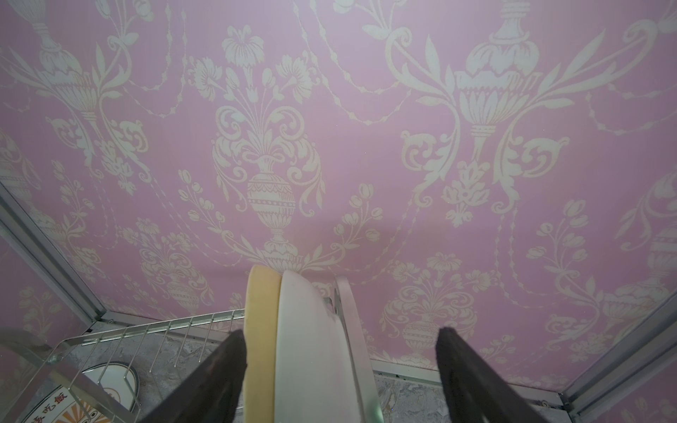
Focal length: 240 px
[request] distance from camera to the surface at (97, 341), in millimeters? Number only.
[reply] 268
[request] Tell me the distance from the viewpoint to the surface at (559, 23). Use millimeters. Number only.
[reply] 214
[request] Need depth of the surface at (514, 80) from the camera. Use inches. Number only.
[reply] 9.5
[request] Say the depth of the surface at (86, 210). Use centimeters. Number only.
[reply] 48.1
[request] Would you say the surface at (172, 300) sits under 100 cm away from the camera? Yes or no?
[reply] yes
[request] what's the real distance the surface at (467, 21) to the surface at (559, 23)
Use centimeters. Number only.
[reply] 7.9
